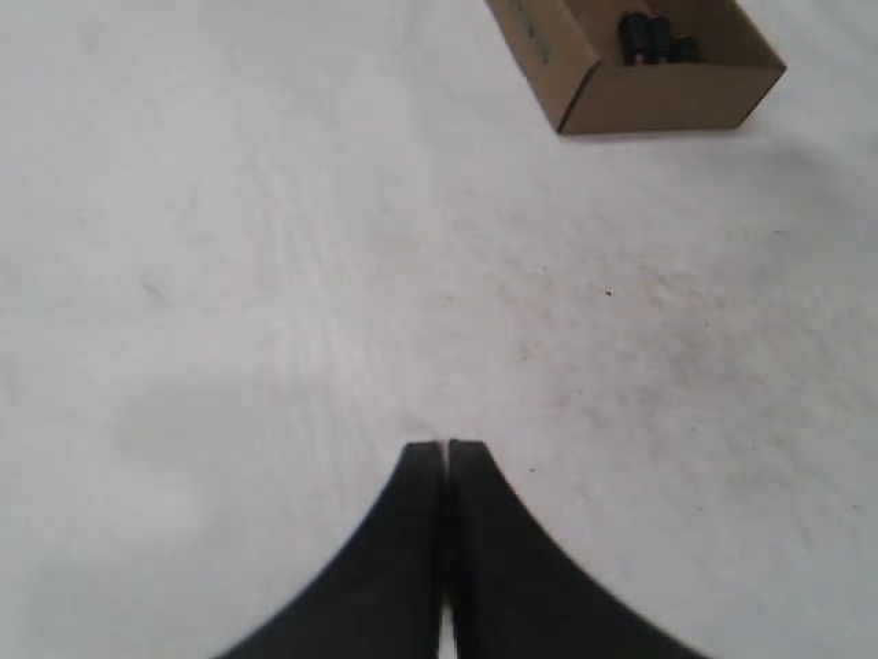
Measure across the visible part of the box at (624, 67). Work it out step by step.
True size ≈ 16.0 cm
Edge pixels: (520, 67), (785, 67)
Apparent size = 785 - 520 = 265 px
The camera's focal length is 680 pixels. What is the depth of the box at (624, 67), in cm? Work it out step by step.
Distance from the camera = focal length × true size / apparent size = 680 × 16.0 / 265 = 41.1 cm
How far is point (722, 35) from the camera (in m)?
0.449
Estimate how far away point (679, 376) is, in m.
0.322
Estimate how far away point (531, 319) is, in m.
0.316
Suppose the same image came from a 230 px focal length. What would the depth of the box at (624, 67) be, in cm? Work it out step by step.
Distance from the camera = focal length × true size / apparent size = 230 × 16.0 / 265 = 13.9 cm
